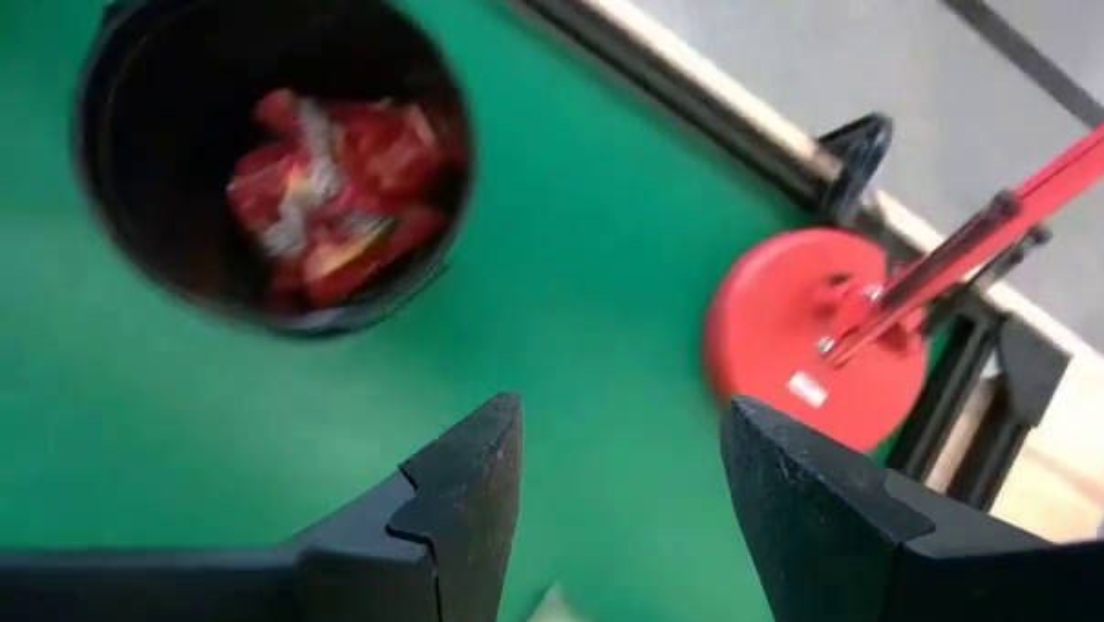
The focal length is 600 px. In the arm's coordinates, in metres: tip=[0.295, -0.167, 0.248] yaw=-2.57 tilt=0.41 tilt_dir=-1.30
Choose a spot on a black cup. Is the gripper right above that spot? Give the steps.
Black cup: pixel (189, 55)
Going straight down, the gripper lands at: (546, 370)
Gap right in the image ≈ -0.158 m
Gap up in the image ≈ 0.136 m
Image right, in the arm's axes = (cos(yaw), sin(yaw)) = (cos(-2.57), sin(-2.57)) = (-0.841, -0.541)
Image up, in the arm's axes = (-sin(yaw), cos(yaw)) = (0.541, -0.841)
Move = gap right × image right + gap up × image up = -0.158 × (-0.841, -0.541) + 0.136 × (0.541, -0.841) = (0.206, -0.029) m
Goal = tip + move = (0.295, -0.167) + (0.206, -0.029) = (0.501, -0.196) m
Distance to move = √(0.206² + (-0.029)²) = 0.208 m
Lined up (within 0.02 m)? 0.208 ≥ 0.02, so no
